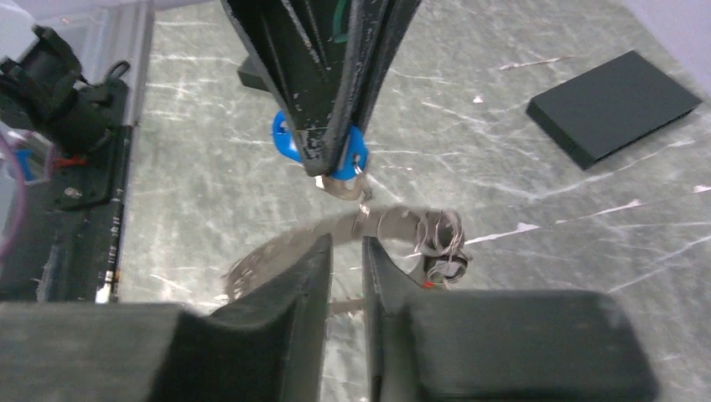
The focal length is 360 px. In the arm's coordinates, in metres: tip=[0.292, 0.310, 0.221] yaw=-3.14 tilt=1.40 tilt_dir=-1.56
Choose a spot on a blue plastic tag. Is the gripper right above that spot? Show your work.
Blue plastic tag: pixel (356, 150)
Spot straight below the gripper: (370, 336)
Error right in the image: about 0.006 m, after correcting for the viewing angle (in raw pixels, the point is left of the landing spot)
Error up in the image: about 0.024 m
Image right, in the arm's axes = (cos(yaw), sin(yaw)) = (cos(-3.14), sin(-3.14)) = (-1.000, -0.002)
Image up, in the arm's axes = (-sin(yaw), cos(yaw)) = (0.002, -1.000)
Move = error right * image right + error up * image up = 0.006 * (-1.000, -0.002) + 0.024 * (0.002, -1.000) = (-0.006, -0.024) m
Target = tip + move = (0.292, 0.310) + (-0.006, -0.024) = (0.286, 0.286) m
Length of the move = sqrt((-0.006)^2 + (-0.024)^2) = 0.025 m
Lined up (within 0.02 m)? 0.025 >= 0.02, so no
